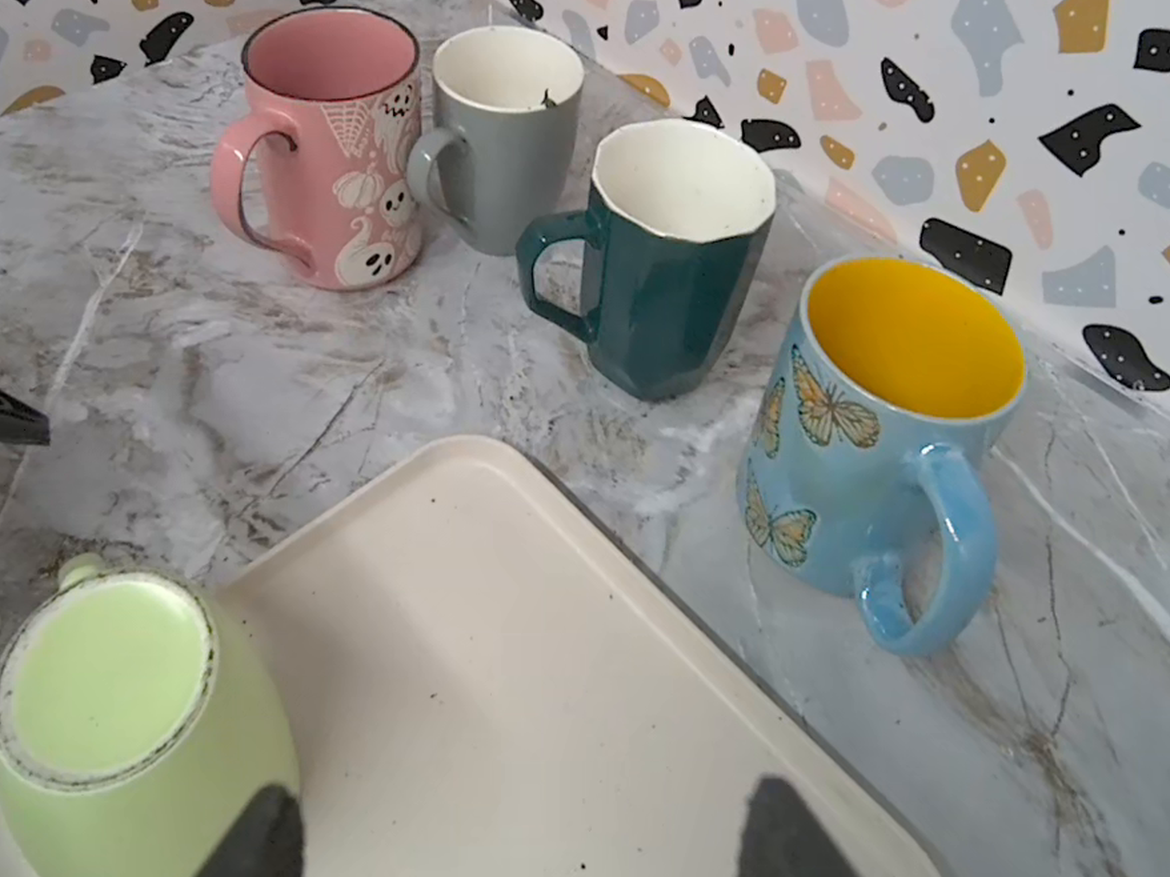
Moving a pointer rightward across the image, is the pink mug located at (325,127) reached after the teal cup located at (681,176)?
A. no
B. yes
A.
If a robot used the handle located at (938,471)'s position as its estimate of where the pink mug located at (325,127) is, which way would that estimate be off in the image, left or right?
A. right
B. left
A.
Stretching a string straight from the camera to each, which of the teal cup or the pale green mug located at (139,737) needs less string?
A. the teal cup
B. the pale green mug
B.
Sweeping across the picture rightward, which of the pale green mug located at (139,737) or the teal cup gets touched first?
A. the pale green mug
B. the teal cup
A.
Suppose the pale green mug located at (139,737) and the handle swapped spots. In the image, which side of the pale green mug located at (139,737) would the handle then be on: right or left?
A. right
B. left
B.
